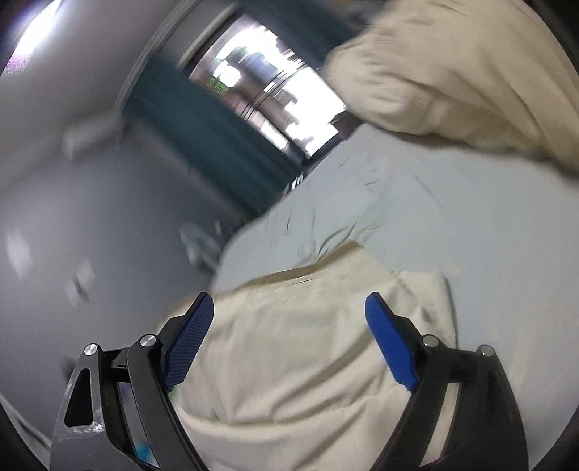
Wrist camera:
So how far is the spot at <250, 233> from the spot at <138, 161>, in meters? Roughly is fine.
2.06
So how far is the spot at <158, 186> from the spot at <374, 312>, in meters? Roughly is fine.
2.61
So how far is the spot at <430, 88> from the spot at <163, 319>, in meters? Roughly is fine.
2.03
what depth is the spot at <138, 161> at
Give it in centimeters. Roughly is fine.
206
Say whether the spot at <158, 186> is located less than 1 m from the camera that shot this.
No.
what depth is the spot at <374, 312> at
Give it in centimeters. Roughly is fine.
10
